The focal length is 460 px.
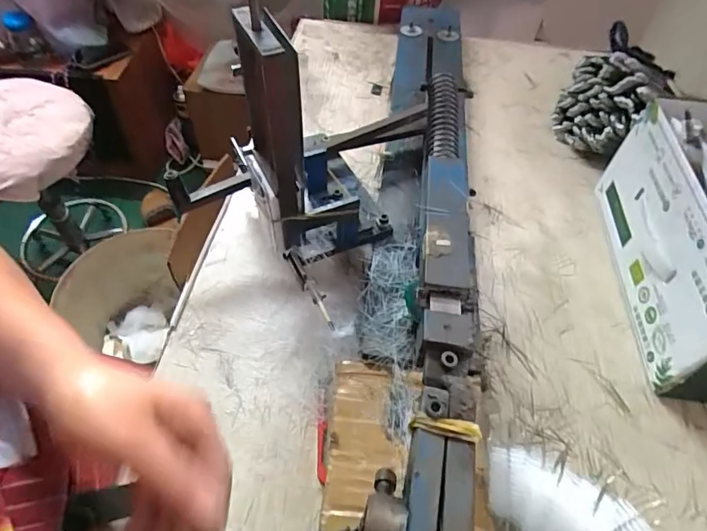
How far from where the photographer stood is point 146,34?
1356 millimetres

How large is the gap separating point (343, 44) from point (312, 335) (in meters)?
0.574

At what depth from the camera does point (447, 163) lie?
1.261ft

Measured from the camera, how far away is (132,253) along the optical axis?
1.035 meters

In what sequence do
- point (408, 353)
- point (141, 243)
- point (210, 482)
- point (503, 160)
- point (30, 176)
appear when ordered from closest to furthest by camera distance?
1. point (210, 482)
2. point (408, 353)
3. point (503, 160)
4. point (30, 176)
5. point (141, 243)

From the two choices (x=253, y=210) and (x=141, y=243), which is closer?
(x=253, y=210)

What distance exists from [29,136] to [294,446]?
0.893m

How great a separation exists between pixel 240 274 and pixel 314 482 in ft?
0.719

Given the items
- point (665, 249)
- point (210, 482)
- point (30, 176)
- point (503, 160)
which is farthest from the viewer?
point (30, 176)

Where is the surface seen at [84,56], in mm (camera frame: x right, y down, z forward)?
(-734, -569, 1207)

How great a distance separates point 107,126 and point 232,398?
1156 millimetres

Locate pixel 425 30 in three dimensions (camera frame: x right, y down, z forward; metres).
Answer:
(0.120, -0.390, 0.751)

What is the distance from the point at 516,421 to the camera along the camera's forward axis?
421 mm

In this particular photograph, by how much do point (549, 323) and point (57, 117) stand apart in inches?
40.37

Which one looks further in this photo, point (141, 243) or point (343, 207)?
point (141, 243)

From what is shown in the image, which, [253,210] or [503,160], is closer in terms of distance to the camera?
[253,210]

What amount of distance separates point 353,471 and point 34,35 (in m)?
1.445

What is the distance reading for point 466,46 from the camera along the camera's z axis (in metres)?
0.794

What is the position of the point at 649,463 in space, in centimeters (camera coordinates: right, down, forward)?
(24.6, 16.4, 40.7)

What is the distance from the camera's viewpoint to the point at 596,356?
45.8 centimetres

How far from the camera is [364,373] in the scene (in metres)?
0.387

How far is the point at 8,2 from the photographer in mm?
1179

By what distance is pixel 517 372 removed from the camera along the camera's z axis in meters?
0.447
